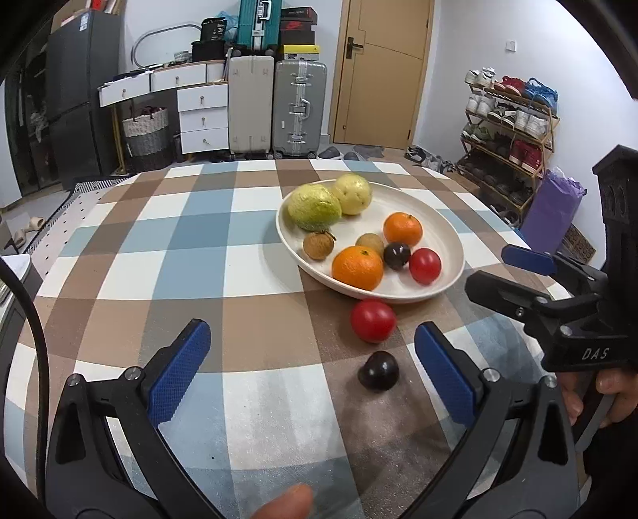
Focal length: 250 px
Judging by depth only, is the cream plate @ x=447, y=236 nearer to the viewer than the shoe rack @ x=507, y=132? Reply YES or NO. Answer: YES
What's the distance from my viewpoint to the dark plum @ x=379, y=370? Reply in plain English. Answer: The scene depth at the dark plum @ x=379, y=370 is 14.8 cm.
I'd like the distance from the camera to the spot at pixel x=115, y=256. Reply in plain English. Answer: The depth of the spot at pixel x=115, y=256 is 21.9 cm.
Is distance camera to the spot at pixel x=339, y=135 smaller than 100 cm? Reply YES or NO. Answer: NO
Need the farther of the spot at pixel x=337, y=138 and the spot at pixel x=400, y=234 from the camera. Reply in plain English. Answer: Ranking the spot at pixel x=337, y=138 and the spot at pixel x=400, y=234 by depth, the farther comes out as the spot at pixel x=337, y=138.
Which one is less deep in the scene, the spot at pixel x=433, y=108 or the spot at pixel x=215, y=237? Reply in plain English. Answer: Depth-wise, of the spot at pixel x=433, y=108 and the spot at pixel x=215, y=237, the nearer is the spot at pixel x=215, y=237.
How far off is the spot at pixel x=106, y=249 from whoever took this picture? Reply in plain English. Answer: The z-distance from the camera to the spot at pixel x=106, y=249 is 22.5 cm.
